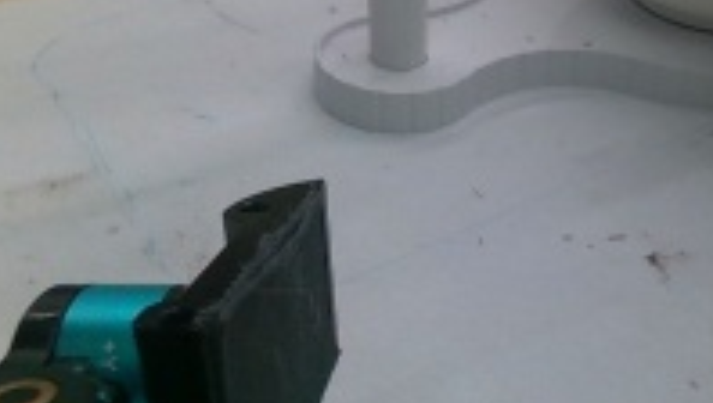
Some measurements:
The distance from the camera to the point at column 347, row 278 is 21.7 cm.
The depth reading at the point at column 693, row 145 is 25.7 cm.
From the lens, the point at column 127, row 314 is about 8.5 cm away.
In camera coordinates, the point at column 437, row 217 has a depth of 23.4 cm.
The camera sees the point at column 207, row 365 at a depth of 7.6 cm.
